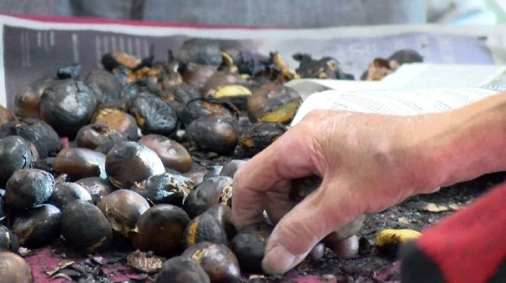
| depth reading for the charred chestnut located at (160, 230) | 0.549 m |
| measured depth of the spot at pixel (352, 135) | 0.485 m |
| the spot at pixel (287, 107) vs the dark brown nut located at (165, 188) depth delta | 0.196 m |
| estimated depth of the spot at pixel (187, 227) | 0.550 m |
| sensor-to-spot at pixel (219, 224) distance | 0.546 m |
